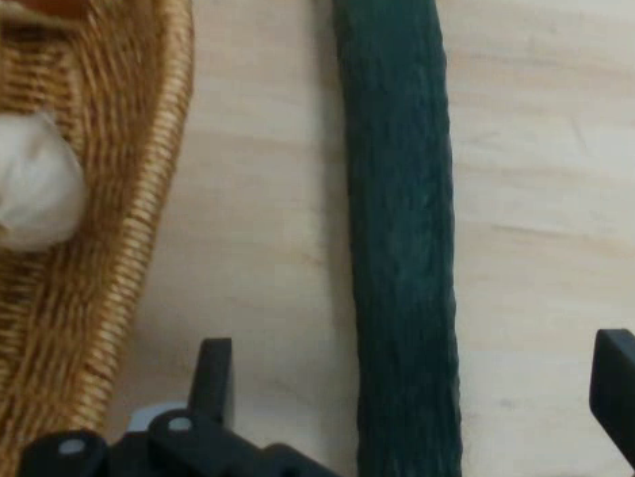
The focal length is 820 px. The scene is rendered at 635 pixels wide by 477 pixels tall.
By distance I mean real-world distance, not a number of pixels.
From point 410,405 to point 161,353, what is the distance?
3.62 inches

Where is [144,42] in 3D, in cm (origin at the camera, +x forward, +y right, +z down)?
(28.7, -6.1, -6.9)

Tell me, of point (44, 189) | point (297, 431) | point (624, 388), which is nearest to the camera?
point (624, 388)

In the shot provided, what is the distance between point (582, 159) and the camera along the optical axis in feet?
1.099

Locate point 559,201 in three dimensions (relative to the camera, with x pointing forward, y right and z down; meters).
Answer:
(0.329, 0.095, -0.014)

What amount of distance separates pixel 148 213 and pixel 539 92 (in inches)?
7.25

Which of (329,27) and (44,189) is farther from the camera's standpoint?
(329,27)

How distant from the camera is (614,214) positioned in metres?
0.330

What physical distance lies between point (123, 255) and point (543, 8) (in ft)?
0.716

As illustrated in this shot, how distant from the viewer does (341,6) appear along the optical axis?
32.0 centimetres

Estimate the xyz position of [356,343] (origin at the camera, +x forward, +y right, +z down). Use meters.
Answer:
(0.306, 0.015, 0.039)

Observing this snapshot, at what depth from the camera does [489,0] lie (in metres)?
0.351

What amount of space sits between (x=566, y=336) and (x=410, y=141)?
0.095 m

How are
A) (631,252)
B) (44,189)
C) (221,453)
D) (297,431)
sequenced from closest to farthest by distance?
1. (221,453)
2. (44,189)
3. (297,431)
4. (631,252)

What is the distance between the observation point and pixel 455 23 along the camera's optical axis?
13.64 inches

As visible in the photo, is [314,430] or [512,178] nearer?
[314,430]

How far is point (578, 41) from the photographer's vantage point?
0.349m

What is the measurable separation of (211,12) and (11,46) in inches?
3.16

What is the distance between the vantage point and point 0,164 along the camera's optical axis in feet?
0.837

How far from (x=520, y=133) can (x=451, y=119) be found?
0.092 ft

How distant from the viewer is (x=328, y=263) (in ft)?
1.029

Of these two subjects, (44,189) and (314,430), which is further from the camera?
(314,430)

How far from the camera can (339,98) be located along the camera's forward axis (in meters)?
0.333
